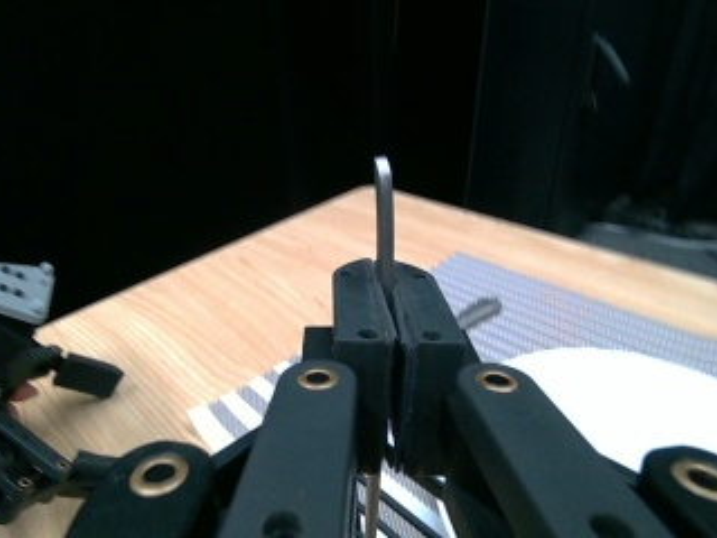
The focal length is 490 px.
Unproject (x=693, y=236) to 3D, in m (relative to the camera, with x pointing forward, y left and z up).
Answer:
(1.758, -1.179, 0.115)

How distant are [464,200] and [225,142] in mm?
728

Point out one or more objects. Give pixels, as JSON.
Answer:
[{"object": "thin metal utensil handle", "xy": [382, 225]}]

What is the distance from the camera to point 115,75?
1.043m

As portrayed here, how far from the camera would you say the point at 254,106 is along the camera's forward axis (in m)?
1.305

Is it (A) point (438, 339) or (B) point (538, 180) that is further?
(B) point (538, 180)

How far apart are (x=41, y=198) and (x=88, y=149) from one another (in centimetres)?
14.7

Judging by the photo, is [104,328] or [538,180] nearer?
[104,328]

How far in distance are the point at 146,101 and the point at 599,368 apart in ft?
3.671

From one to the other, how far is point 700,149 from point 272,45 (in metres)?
1.476

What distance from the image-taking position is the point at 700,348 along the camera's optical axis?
1.142 feet

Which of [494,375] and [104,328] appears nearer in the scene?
[494,375]

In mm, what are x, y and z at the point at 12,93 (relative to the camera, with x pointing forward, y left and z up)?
(920, 681, 346)

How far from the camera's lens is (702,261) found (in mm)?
1610

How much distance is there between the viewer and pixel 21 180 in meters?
0.981

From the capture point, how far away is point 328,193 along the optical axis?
5.220ft

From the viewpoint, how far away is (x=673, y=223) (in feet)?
6.069

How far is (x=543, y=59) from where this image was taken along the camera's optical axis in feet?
4.355
